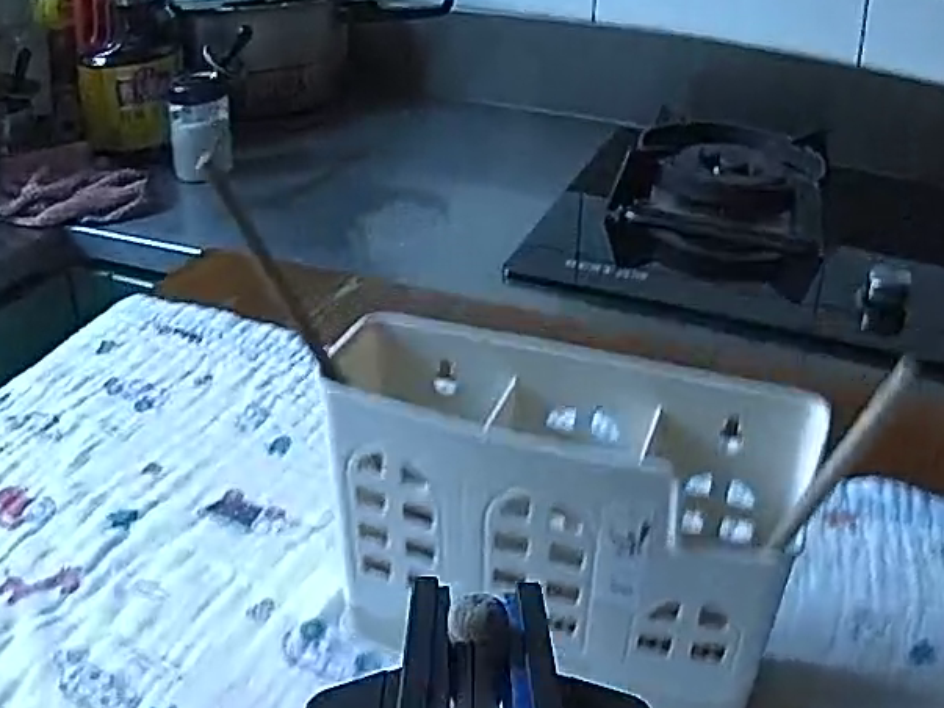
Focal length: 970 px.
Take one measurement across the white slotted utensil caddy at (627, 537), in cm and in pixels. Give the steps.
Actual size ≈ 18.2 cm
Edge pixels: (336, 479), (788, 570)
Size in the image = √((788 - 336)² + (570 - 479)²) = 461 px
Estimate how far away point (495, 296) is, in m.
0.768
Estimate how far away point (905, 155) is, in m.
1.031
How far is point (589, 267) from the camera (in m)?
0.808
